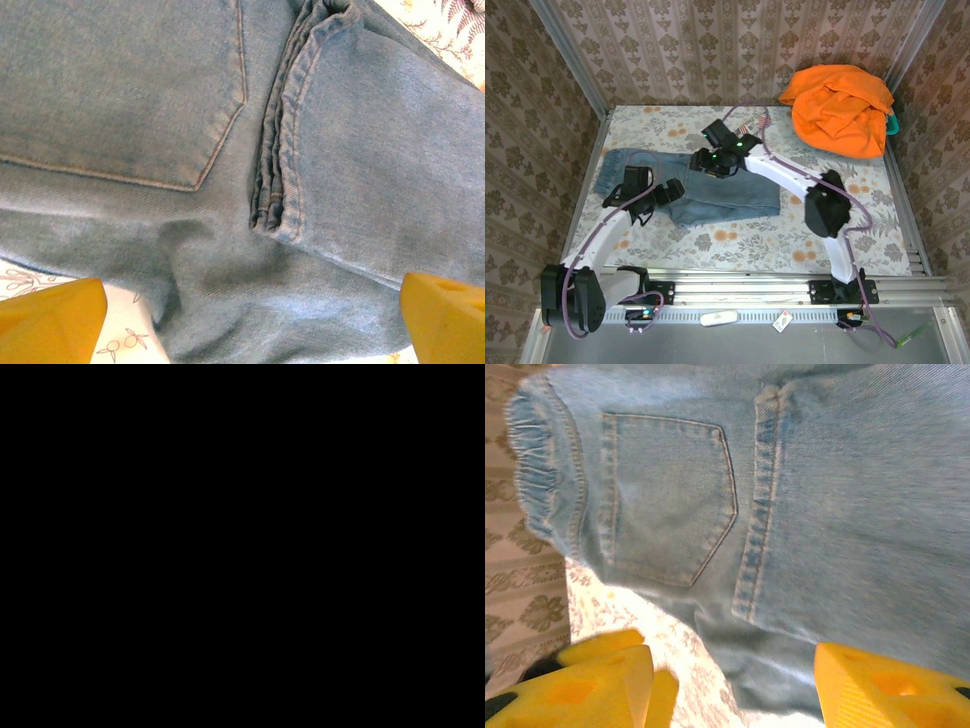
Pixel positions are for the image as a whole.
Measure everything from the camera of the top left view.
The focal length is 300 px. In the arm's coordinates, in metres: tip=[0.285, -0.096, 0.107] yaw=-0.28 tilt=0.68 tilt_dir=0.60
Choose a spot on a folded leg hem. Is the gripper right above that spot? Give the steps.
Folded leg hem: at (285, 152)
Spot straight below the gripper: (199, 260)
Error right in the image: about 0.054 m
Error up in the image: about 0.056 m
Image right, in the arm's axes = (cos(yaw), sin(yaw)) = (cos(-0.28), sin(-0.28)) = (0.961, -0.276)
Image up, in the arm's axes = (-sin(yaw), cos(yaw)) = (0.276, 0.961)
Move = error right * image right + error up * image up = 0.054 * (0.961, -0.276) + 0.056 * (0.276, 0.961) = (0.067, 0.039) m
New position = tip + move = (0.285, -0.096) + (0.067, 0.039) = (0.352, -0.057) m
Distance to move = sqrt(0.067^2 + 0.039^2) = 0.078 m
Lined up (within 0.02 m)? 0.078 >= 0.02, so no
